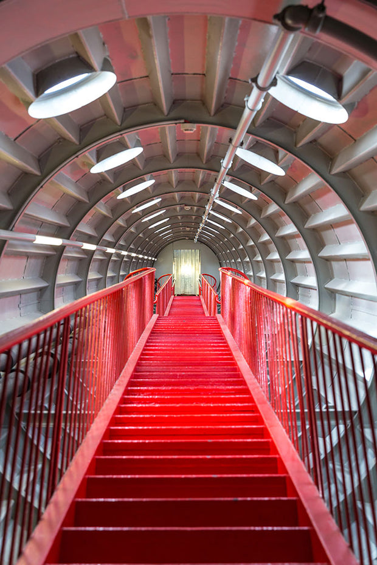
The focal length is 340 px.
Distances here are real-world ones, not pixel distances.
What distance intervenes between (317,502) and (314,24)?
3.31 meters

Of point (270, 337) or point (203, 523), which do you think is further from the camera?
point (270, 337)

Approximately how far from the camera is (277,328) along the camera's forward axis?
3182 millimetres

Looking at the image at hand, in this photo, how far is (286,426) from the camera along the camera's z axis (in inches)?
113

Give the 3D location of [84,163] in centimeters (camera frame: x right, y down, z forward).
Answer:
(-223, -256, 724)

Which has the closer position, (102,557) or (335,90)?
(102,557)

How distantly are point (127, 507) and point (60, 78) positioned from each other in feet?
15.2

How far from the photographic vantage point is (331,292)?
8398mm

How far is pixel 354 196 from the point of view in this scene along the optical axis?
5.74m

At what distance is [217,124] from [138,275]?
9.35 ft

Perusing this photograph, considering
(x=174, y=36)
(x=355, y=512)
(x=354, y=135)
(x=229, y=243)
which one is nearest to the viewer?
(x=355, y=512)

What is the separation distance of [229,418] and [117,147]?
5.91 m

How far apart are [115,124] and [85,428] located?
4.75 metres

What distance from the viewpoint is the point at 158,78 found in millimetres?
4668

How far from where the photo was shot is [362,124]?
4.85 metres

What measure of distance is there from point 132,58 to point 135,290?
3200 millimetres

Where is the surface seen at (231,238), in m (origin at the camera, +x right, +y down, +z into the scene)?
(2.34, -2.38, 18.16)

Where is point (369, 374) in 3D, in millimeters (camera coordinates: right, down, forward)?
(3406, 1734, 6344)

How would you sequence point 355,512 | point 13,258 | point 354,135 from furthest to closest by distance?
point 13,258
point 354,135
point 355,512

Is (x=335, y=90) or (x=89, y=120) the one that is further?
(x=89, y=120)

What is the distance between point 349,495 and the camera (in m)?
6.27

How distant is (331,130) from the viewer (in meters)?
5.36

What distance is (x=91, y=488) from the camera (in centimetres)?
241
